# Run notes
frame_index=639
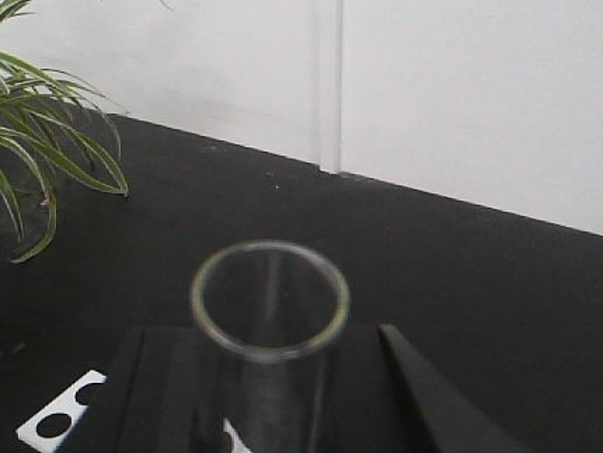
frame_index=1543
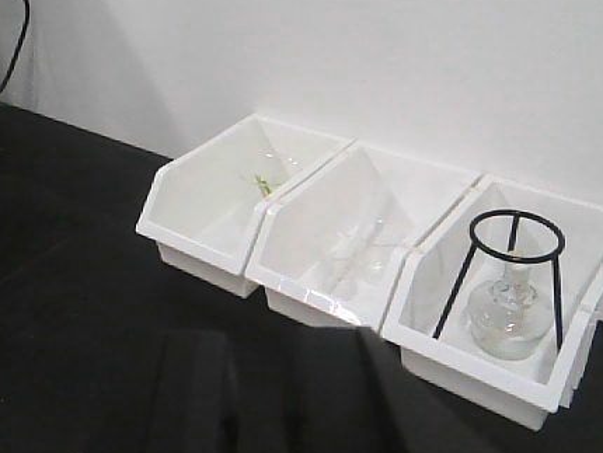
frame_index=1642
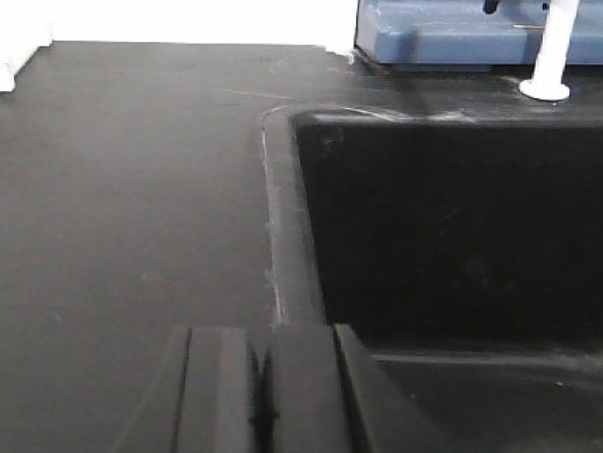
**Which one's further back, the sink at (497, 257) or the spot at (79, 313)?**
The sink at (497, 257).

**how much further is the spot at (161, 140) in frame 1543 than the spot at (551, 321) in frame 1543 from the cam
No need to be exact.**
Roughly 39 cm.

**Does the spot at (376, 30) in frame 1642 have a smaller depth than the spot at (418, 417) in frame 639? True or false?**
False.

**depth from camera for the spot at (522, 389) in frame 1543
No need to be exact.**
Roughly 58 cm.

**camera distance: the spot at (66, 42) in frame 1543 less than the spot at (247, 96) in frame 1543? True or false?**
False.

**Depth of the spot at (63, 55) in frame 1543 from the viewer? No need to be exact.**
Roughly 108 cm.

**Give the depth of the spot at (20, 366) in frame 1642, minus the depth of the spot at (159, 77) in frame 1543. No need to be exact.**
-66 cm.

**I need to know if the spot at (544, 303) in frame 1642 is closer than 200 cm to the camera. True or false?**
True.

